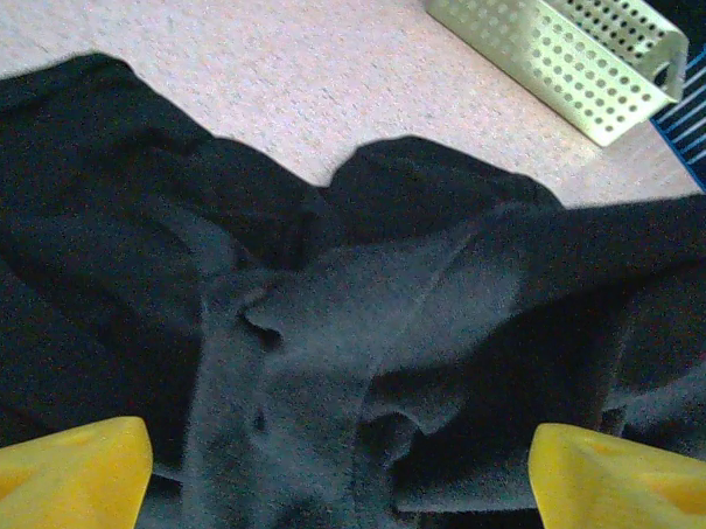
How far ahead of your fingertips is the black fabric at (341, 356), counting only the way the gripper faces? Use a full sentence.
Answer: Projected onto the approach axis, the distance from the fingertips to the black fabric at (341, 356) comes to 3 cm.
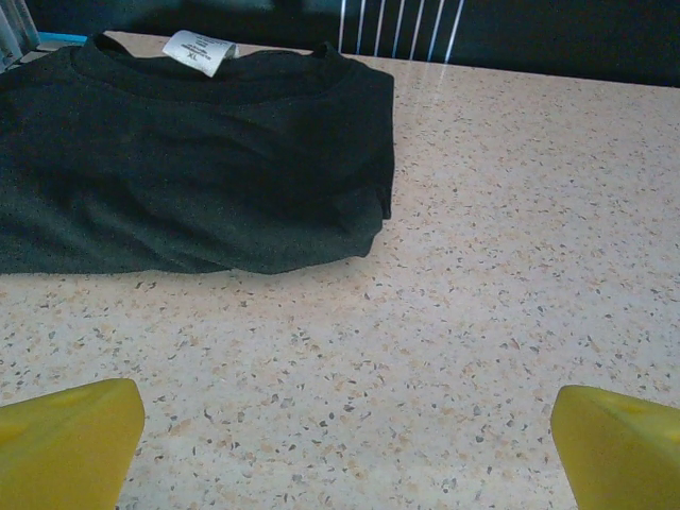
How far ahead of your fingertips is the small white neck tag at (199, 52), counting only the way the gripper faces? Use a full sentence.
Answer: Projected onto the approach axis, the distance from the fingertips to the small white neck tag at (199, 52) comes to 19 cm.
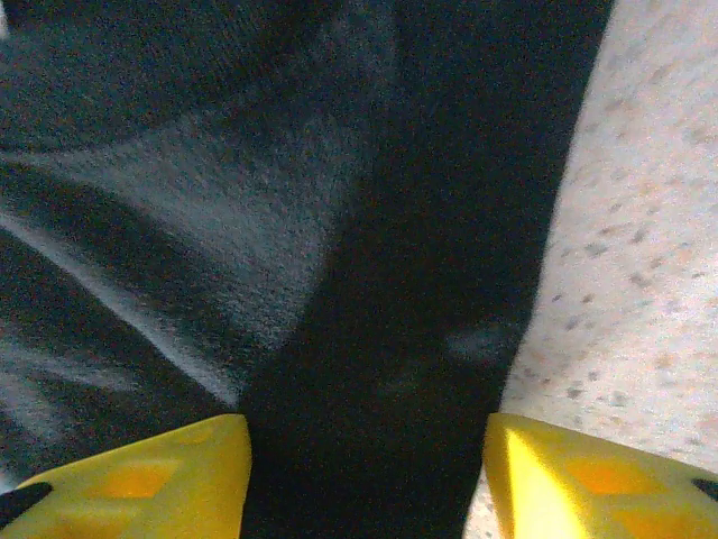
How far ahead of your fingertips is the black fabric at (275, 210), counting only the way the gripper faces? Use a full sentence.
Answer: Projected onto the approach axis, the distance from the fingertips to the black fabric at (275, 210) comes to 4 cm.
